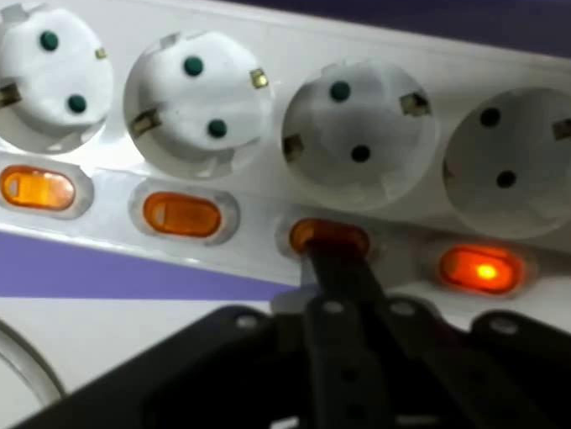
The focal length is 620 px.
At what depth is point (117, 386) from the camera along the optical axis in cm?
9.8

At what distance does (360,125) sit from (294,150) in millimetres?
20

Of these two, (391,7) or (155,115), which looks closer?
(155,115)

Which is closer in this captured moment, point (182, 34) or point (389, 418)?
point (389, 418)

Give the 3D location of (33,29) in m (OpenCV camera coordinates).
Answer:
(-0.071, -0.052, 0.166)

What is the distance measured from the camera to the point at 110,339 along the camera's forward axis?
22.7cm

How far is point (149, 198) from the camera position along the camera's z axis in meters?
0.169

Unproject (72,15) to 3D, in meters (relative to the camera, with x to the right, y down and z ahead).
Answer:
(-0.059, -0.055, 0.166)

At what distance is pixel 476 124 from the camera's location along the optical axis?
0.574 feet

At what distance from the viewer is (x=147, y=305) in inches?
8.74

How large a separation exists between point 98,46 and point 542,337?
0.131 meters

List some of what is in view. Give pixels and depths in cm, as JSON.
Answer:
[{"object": "power strip", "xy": [262, 203], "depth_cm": 17.0}]

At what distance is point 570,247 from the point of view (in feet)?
0.563

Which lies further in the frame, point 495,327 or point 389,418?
point 495,327

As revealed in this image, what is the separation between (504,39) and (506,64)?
39 millimetres

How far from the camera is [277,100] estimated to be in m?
0.159

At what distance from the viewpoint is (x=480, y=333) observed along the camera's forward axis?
12.5cm

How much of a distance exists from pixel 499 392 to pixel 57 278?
0.545 ft
